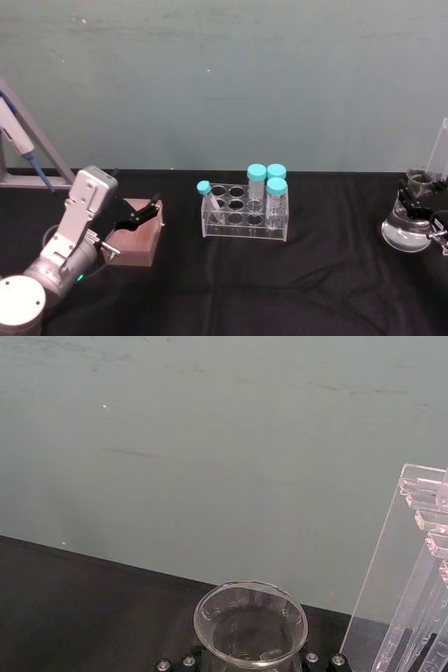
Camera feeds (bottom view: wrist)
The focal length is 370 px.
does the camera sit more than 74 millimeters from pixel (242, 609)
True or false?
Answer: true
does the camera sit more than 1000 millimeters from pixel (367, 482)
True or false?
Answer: false
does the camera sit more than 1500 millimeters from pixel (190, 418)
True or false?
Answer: false
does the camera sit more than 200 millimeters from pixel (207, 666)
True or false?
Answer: false
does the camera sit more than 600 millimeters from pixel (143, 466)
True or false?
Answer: true
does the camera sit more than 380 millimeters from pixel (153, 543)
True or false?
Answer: true
